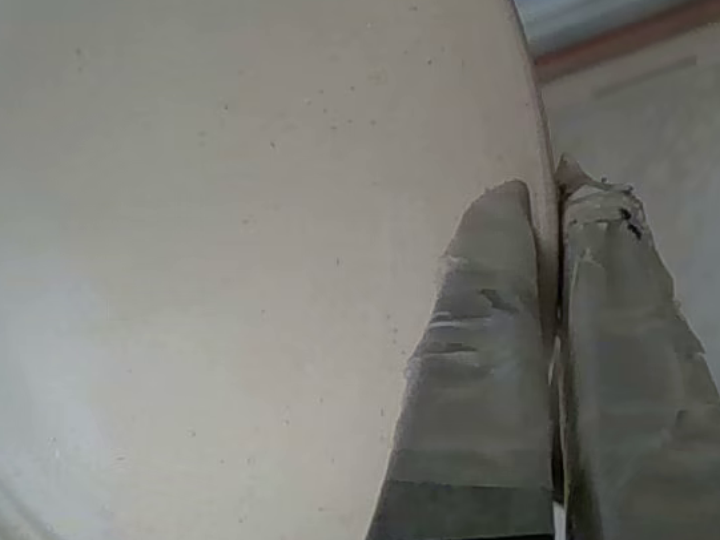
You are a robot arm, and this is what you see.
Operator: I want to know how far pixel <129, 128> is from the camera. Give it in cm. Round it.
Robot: 19 cm
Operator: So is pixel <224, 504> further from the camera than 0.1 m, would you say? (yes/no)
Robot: yes
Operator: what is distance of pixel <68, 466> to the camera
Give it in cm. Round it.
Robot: 21 cm
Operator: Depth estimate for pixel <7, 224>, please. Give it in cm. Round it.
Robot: 21 cm
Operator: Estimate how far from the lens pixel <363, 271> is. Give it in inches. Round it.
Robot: 7 in
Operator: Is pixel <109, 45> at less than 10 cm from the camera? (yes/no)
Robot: no
